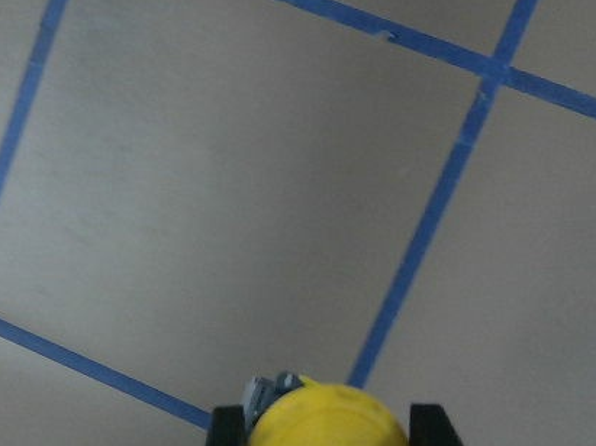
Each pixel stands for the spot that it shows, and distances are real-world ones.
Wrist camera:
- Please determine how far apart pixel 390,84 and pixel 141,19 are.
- approximately 14.1 centimeters
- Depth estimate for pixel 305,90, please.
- approximately 36.1 centimeters
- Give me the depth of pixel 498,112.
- approximately 35.0 centimeters
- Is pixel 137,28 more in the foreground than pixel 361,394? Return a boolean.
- false
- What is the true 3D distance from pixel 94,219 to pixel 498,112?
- approximately 23.0 centimeters
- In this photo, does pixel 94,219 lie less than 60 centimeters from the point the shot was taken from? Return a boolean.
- true
